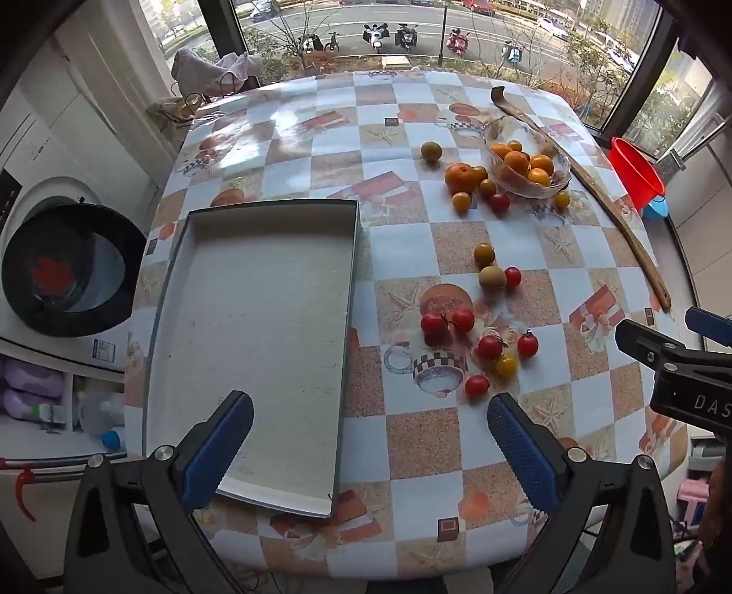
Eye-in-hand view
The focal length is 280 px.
Is the empty tray at (256, 320) farther from the camera than the spot at (357, 472), or is it the other way around? Answer: The empty tray at (256, 320)
What's the camera depth reading for the spot at (582, 192)? Answer: Around 305 mm
What is the true 3D distance from the spot at (377, 342) to the empty tray at (256, 320)? Answer: Around 121 mm
Quick check: how far is the spot at (357, 472) from the spot at (582, 192)? Answer: Around 471 mm
What distance is the spot at (144, 402) from the camera at? Answer: Around 227 mm
Note to self: check how much farther the spot at (567, 118) is from the camera than the spot at (312, 340). Answer: Around 96 mm
